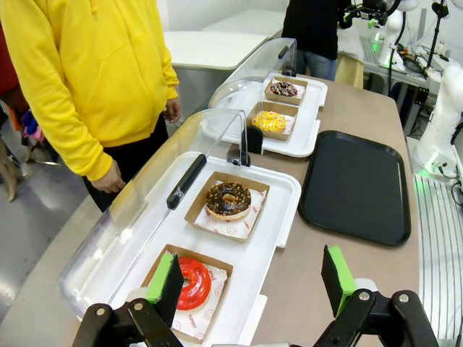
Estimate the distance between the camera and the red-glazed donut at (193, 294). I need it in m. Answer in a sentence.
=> The photo places the red-glazed donut at (193, 294) at a depth of 0.384 m.
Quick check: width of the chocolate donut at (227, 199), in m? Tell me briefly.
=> The chocolate donut at (227, 199) has a width of 0.089 m.
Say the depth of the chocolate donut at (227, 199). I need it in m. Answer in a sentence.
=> The photo places the chocolate donut at (227, 199) at a depth of 0.529 m.
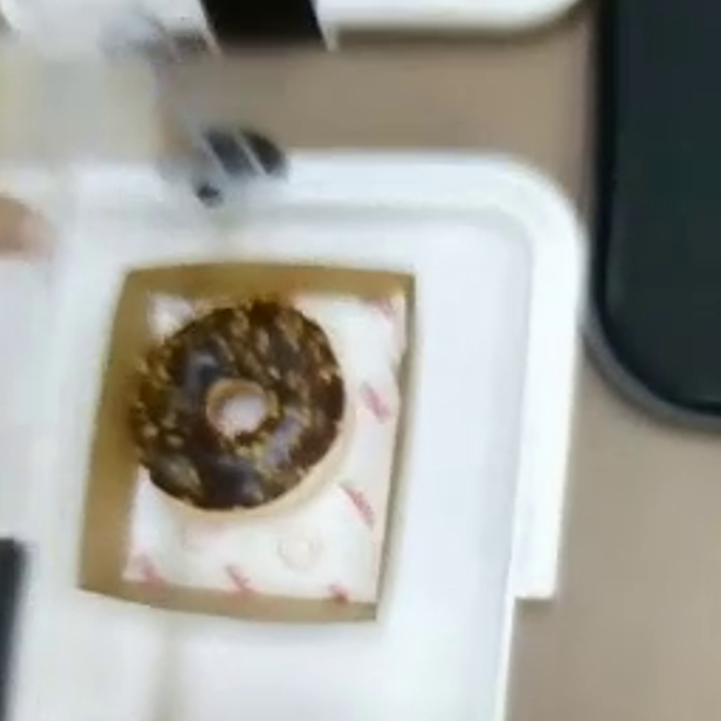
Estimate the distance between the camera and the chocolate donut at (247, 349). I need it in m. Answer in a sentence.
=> The photo places the chocolate donut at (247, 349) at a depth of 0.416 m.
